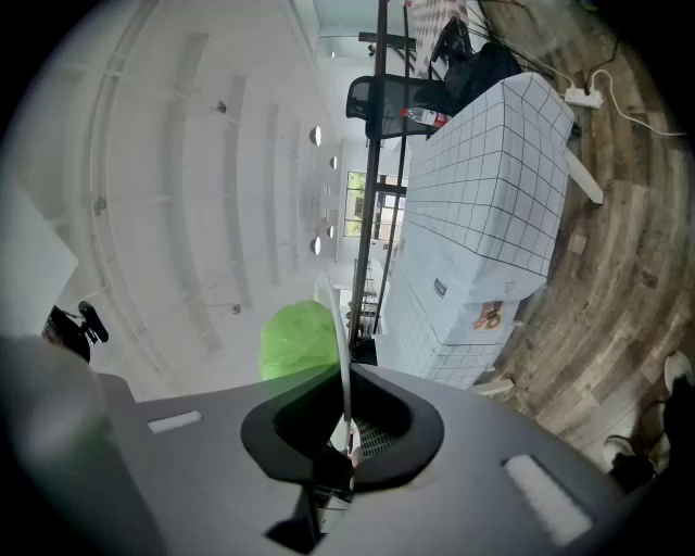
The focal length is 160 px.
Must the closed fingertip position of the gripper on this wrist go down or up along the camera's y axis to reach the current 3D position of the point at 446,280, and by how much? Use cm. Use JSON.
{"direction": "up", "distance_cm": 5.5}

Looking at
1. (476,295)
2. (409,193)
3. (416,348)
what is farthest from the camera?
(409,193)

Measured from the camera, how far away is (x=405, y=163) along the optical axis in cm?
102.2

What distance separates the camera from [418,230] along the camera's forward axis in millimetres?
734

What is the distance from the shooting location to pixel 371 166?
974mm

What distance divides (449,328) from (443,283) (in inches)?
5.59

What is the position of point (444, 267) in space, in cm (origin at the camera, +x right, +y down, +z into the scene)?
(30.7, -4.4, 48.5)

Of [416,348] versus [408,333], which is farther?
[408,333]

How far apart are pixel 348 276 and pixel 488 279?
19.146 ft

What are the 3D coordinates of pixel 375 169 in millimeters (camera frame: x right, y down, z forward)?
(176, -757, 985)

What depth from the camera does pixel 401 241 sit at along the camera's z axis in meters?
1.030

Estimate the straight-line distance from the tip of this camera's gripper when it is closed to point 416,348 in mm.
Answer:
626

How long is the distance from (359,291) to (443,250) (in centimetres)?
90.6

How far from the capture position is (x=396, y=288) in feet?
3.416

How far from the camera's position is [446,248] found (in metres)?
0.479

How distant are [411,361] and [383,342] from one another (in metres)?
0.434

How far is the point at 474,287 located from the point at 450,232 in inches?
7.84

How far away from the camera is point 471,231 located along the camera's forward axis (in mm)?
352

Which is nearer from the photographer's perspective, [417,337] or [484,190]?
[484,190]

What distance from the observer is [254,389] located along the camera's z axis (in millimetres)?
66

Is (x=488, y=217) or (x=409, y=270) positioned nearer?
(x=488, y=217)

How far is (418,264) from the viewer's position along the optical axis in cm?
71.6

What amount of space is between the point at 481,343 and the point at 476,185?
46.9cm

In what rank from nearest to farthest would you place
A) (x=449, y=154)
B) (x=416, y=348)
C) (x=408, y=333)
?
(x=449, y=154), (x=416, y=348), (x=408, y=333)

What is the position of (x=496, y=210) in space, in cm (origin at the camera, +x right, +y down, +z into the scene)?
(32.0, -15.5, 26.9)

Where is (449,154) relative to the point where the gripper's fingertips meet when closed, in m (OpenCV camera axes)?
(0.352, -0.491, 0.327)
